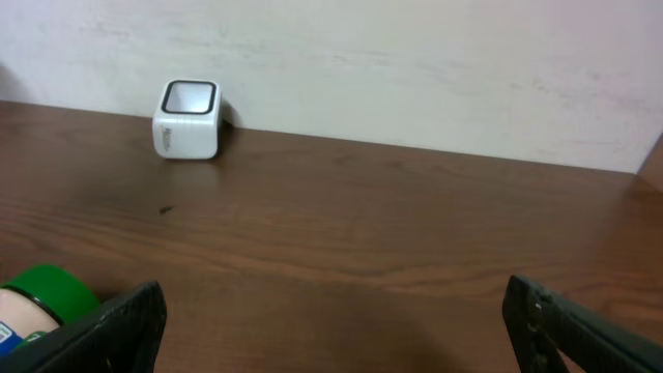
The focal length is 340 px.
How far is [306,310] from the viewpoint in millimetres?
289

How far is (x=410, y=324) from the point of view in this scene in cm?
28.7

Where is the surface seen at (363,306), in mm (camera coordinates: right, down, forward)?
(31, 108, 299)

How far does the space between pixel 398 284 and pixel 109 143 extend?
469mm

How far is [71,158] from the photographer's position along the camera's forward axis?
1.518ft

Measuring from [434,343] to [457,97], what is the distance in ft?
1.313

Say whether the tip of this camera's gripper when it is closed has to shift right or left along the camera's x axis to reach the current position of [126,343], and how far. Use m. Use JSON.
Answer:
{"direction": "left", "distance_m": 0.048}

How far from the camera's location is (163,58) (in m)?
0.546

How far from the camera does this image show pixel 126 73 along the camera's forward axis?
1.849 feet

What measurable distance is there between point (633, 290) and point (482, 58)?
13.92 inches

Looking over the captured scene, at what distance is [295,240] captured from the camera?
363 mm

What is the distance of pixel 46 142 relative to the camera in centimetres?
49.2

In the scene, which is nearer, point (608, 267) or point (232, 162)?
point (608, 267)

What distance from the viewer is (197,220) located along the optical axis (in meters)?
0.376

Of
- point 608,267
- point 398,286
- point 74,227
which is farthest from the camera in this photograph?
point 608,267

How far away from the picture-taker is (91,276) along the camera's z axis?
0.976 ft

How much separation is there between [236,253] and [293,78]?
0.322m

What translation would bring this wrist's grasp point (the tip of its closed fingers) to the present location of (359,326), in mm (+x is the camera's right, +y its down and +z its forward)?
(27, 84, 186)

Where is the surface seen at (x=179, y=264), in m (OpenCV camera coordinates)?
(-0.142, 0.076, 0.319)

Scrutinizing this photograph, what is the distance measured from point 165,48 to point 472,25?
1.566ft

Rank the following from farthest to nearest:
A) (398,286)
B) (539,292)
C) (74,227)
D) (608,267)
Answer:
(608,267)
(74,227)
(398,286)
(539,292)

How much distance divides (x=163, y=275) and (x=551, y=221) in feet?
1.544

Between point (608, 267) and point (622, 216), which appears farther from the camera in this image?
point (622, 216)

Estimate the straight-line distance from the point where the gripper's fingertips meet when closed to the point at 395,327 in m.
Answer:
0.214

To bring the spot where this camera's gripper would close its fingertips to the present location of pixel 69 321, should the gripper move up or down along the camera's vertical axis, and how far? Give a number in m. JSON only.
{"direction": "down", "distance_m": 0.051}

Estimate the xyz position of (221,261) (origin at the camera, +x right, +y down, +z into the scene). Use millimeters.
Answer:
(-105, 75, 328)

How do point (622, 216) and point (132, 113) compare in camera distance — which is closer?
point (622, 216)
